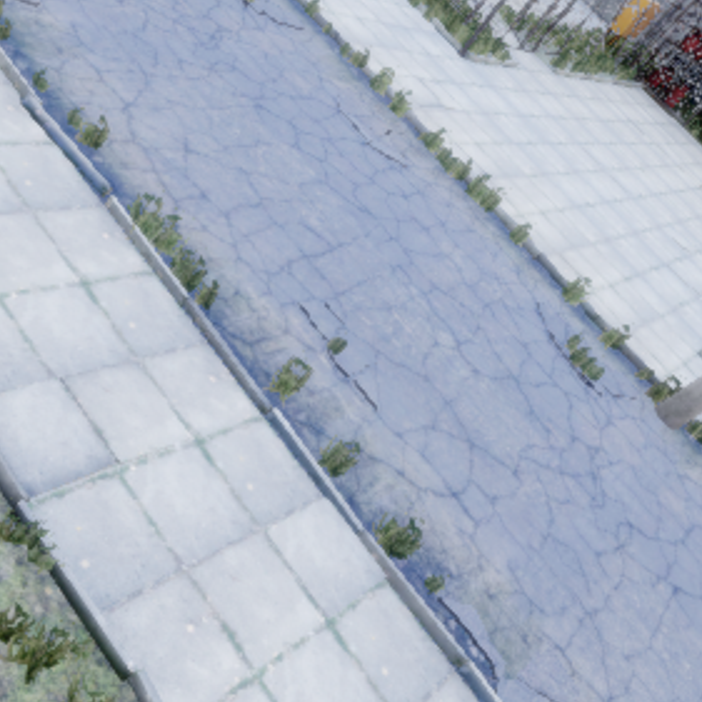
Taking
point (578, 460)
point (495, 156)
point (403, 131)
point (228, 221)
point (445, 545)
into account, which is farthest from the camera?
point (495, 156)

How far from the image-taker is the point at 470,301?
42.4ft

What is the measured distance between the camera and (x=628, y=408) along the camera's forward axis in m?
13.8

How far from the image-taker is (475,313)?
12734mm

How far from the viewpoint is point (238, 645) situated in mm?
5998

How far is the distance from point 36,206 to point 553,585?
22.8 feet

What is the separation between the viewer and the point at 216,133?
11500 mm

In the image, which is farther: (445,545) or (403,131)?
(403,131)

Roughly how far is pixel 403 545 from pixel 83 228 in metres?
4.60

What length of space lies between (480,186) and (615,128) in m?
13.2

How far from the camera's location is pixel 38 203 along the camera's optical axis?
8078mm

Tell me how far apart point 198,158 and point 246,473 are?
200 inches

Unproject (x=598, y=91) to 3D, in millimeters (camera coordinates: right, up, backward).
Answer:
(7514, 8081, -29570)

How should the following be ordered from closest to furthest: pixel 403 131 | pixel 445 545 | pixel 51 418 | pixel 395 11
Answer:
pixel 51 418 → pixel 445 545 → pixel 403 131 → pixel 395 11

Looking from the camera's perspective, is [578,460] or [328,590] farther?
[578,460]

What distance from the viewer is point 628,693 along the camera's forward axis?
879cm

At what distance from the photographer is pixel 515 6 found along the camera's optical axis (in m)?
31.0

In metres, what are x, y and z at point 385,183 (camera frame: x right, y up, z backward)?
(0.42, 2.63, -13.95)

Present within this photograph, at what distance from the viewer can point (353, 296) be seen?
35.5ft

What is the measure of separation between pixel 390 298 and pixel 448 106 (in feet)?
28.0

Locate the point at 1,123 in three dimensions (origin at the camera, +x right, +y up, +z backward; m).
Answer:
(-3.85, 2.48, -8.59)

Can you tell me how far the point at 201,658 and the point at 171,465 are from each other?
1.78 m

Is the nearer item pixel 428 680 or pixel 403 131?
pixel 428 680
